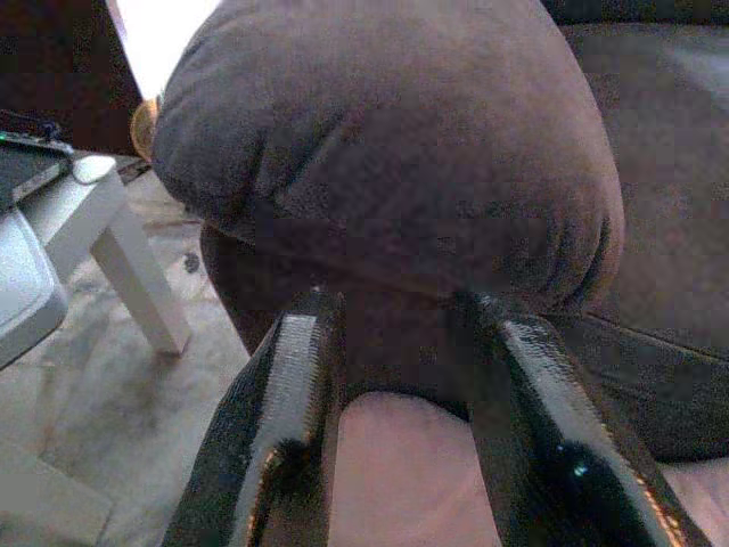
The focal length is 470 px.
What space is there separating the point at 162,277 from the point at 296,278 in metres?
0.507

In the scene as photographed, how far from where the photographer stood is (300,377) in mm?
65

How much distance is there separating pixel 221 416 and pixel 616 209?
0.243 meters

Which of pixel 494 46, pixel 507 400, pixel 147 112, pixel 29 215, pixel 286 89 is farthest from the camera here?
pixel 147 112

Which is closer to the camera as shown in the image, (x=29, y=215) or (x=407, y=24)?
(x=407, y=24)

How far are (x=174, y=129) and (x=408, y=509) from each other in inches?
13.13

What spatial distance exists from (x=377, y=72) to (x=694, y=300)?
0.925ft

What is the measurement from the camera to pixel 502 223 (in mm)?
221

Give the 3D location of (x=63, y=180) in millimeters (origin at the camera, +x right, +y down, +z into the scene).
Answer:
(-358, -100, 528)

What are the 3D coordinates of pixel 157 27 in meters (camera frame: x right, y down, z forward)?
(-0.473, -0.524, 1.005)

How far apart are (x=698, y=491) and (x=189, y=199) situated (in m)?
0.434

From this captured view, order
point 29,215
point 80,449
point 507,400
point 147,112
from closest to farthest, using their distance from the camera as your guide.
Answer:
point 507,400, point 29,215, point 80,449, point 147,112

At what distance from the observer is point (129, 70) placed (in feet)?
3.276

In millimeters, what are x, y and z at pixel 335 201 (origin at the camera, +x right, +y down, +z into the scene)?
(-18, -31, 215)

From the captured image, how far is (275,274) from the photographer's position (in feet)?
1.026

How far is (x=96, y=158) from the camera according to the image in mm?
567

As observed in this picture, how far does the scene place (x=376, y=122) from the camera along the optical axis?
0.667 feet

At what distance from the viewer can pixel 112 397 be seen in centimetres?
77.7

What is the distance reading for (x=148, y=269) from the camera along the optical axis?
69.2cm

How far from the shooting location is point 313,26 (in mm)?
217

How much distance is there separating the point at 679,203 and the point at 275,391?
0.401 metres

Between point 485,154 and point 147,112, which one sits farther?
point 147,112

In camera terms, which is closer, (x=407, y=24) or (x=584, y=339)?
(x=407, y=24)
